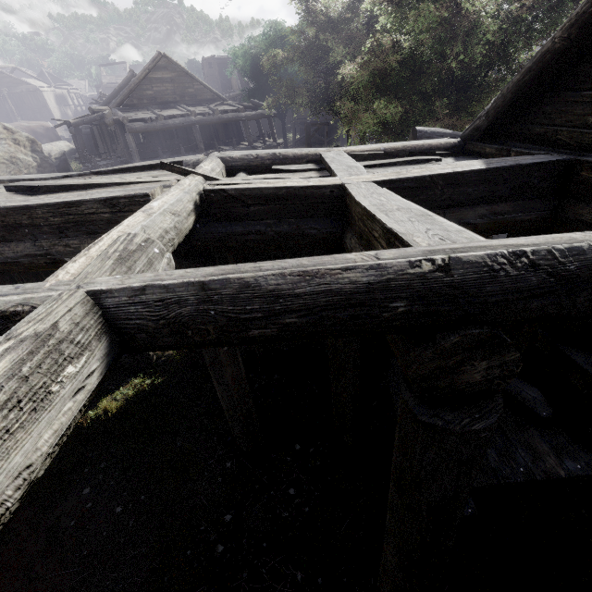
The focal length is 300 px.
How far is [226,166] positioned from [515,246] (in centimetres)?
483

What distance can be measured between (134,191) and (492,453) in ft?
17.3

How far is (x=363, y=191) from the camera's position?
2.78 metres

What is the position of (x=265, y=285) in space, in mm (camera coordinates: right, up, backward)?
(-144, 49, -1376)

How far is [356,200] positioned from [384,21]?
14774mm

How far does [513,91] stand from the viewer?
3857 millimetres

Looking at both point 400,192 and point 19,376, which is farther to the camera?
point 400,192

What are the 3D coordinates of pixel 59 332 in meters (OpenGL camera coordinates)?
(-0.98, -0.15, -1.23)

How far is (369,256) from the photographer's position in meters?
1.41

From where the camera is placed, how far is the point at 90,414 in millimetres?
7262

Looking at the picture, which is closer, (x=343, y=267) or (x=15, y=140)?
(x=343, y=267)

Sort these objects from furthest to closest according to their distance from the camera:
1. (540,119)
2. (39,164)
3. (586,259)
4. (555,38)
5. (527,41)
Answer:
(39,164), (527,41), (540,119), (555,38), (586,259)

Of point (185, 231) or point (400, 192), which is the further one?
point (400, 192)

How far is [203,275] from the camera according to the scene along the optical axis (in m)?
1.43

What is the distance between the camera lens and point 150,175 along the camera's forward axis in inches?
195

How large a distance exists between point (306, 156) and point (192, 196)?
8.32ft

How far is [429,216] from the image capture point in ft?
6.45

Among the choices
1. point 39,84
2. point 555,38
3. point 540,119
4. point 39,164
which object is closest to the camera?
point 555,38

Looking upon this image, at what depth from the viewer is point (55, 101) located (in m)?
52.8

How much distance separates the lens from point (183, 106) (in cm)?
2134

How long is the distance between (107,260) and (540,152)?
4.73m

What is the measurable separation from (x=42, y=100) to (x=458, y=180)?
71.4m

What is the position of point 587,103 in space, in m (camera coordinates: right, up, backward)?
(3.12, 2.06, -3.17)
